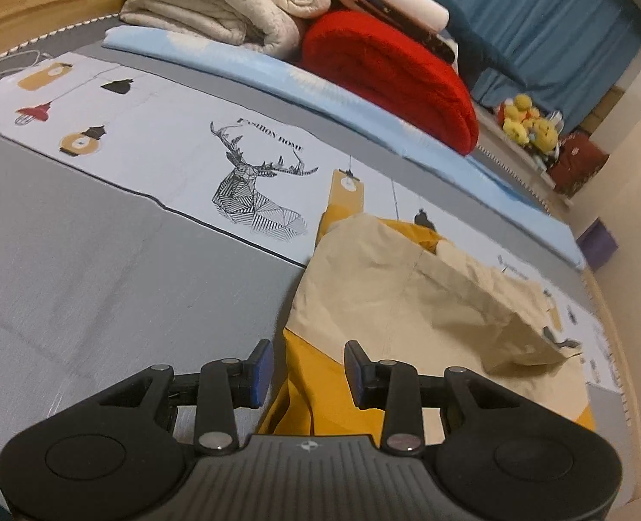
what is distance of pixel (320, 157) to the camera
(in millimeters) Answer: Pixel (320, 157) sits about 555 mm away.
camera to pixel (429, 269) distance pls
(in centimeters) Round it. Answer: Depth: 31 cm.
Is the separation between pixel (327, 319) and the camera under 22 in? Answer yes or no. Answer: yes
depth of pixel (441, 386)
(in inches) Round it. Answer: Roughly 4 in from the viewpoint.
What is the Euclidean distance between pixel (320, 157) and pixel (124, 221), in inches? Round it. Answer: 14 in or so.
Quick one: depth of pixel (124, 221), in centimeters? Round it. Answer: Approximately 30 cm.
